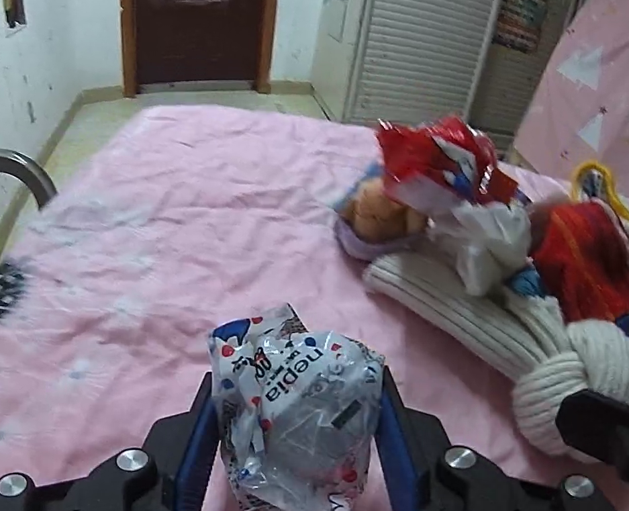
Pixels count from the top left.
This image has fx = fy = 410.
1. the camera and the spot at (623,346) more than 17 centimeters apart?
No
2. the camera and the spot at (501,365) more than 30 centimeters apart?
No
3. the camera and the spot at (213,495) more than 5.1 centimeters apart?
Yes
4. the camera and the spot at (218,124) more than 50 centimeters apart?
No
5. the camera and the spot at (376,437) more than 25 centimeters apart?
No
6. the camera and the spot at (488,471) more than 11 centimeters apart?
No
